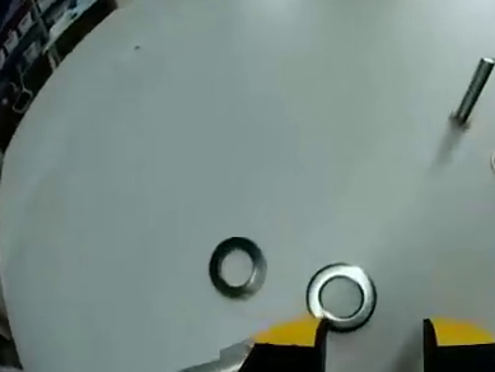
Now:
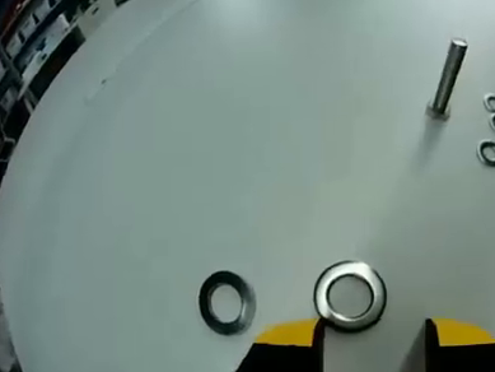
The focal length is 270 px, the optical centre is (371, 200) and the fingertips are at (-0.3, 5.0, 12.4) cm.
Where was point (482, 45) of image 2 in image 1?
out of view
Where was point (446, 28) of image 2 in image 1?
[475, 44]
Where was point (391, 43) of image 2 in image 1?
[422, 52]
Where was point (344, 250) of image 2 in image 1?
[348, 248]
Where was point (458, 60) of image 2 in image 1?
[485, 76]
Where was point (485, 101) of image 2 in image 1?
out of view
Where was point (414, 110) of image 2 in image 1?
[436, 116]
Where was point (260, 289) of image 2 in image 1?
[270, 260]
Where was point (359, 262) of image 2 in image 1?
[354, 266]
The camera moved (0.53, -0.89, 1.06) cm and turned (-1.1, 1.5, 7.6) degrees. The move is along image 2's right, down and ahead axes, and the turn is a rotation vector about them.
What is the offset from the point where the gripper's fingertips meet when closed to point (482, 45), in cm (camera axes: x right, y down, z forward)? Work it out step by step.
In image 1: out of view, so can't triangulate
Depth by eye ≈ 22.2 cm
Right of the camera ≈ 11.2 cm
Down from the camera ≈ -15.6 cm
From the fingertips = (right, down, depth) - fingertips = (11.2, -15.6, 22.2) - (-0.3, 5.0, 12.4) = (11.5, -20.6, 9.8) cm
Is that point where the fingertips would close? no
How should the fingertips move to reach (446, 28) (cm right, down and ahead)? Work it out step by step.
In image 1: (475, 44)
Lens distortion: too large to triangulate
Depth by eye ≈ 23.0 cm
Right of the camera ≈ 7.7 cm
Down from the camera ≈ -17.7 cm
From the fingertips = (right, down, depth) - fingertips = (7.7, -17.7, 23.0) - (-0.3, 5.0, 12.4) = (8.0, -22.7, 10.6) cm
Is that point where the fingertips would close? no
